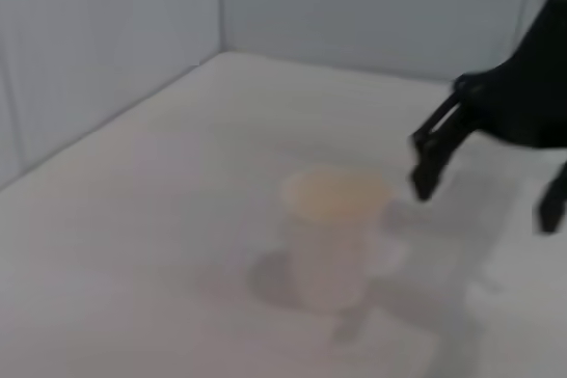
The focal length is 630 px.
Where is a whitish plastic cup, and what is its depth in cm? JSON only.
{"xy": [335, 205], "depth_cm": 43.2}
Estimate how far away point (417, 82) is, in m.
0.813
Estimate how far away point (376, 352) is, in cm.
39.8
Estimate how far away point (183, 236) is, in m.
0.495
